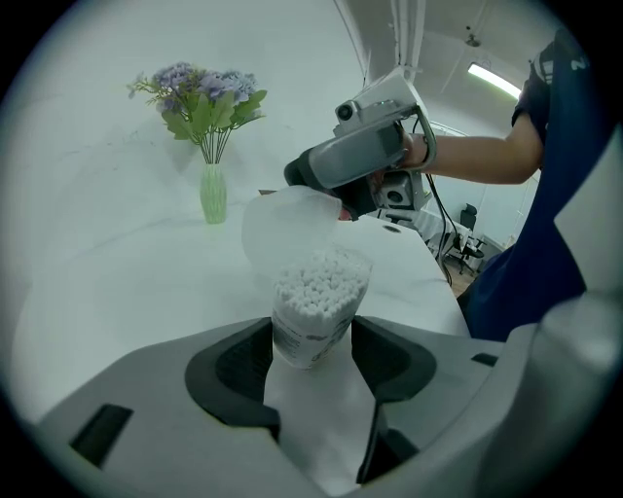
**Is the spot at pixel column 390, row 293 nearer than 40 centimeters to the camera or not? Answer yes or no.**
yes

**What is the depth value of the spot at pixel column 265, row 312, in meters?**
The depth is 0.139 meters.

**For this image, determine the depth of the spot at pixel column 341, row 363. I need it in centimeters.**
Roughly 10.3 centimeters from the viewpoint.

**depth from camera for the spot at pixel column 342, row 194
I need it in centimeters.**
The depth is 13.7 centimeters.

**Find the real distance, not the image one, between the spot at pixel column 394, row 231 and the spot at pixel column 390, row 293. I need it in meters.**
Just about 0.356 meters.

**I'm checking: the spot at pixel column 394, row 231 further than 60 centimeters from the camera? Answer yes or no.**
no

